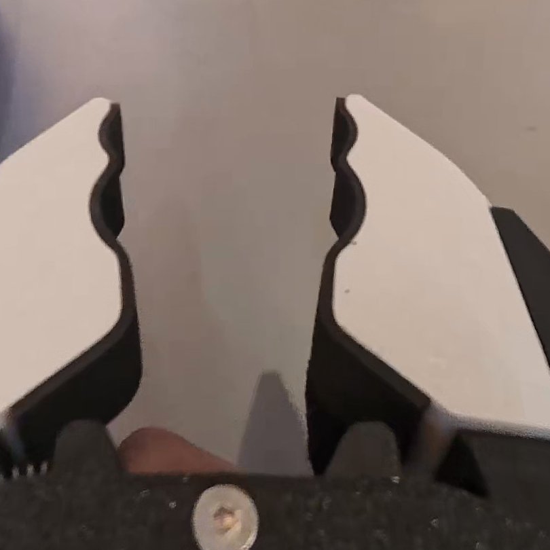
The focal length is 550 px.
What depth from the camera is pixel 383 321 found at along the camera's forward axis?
0.08 meters

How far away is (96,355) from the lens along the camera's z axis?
0.07 metres

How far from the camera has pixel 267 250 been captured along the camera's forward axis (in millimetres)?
218

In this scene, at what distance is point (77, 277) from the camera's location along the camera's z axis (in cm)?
7.8

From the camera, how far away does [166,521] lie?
0.181ft

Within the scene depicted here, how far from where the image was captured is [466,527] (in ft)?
0.19

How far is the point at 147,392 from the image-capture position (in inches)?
7.45
